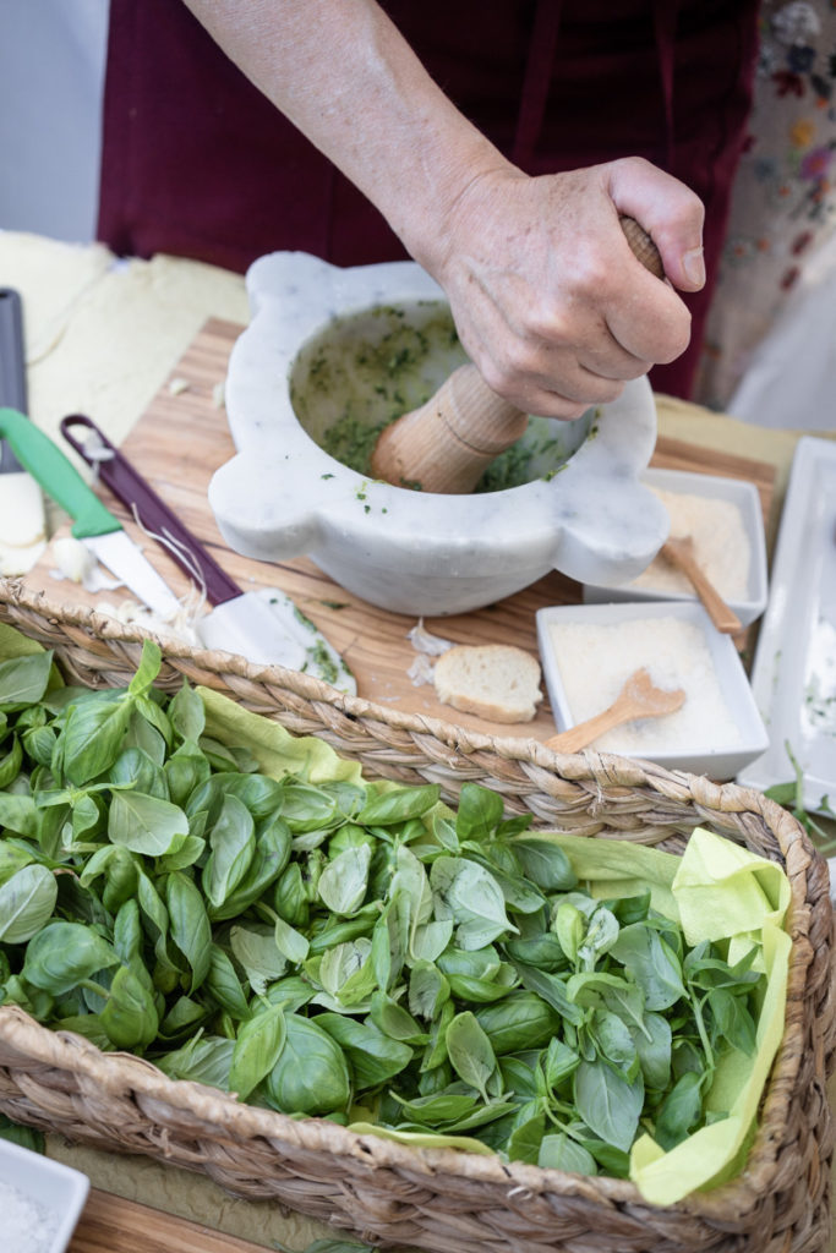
A ruler laid along the slice of bread near (488, 680) would read about 5.8 centimeters.
The marble mortar near (405, 527) has a depth from the camera of 81.5 centimeters.
Measured from the camera, the slice of bread near (488, 680) is 88.5 centimeters away.
